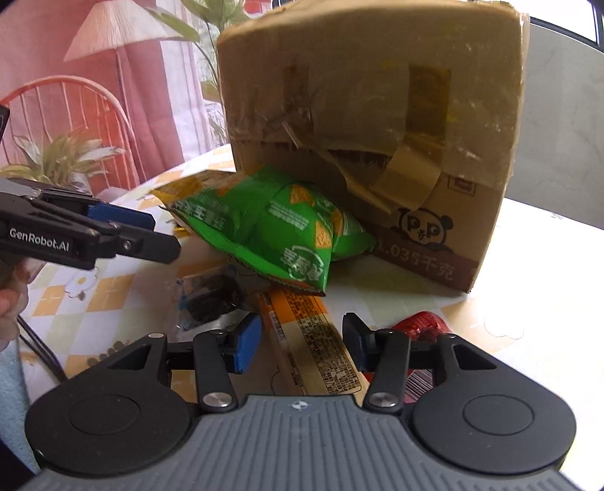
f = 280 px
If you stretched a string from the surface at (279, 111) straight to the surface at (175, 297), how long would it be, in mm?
About 194 mm.
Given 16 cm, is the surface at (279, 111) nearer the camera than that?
no
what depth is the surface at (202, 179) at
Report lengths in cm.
The camera is 25.0 cm from the surface at (202, 179).
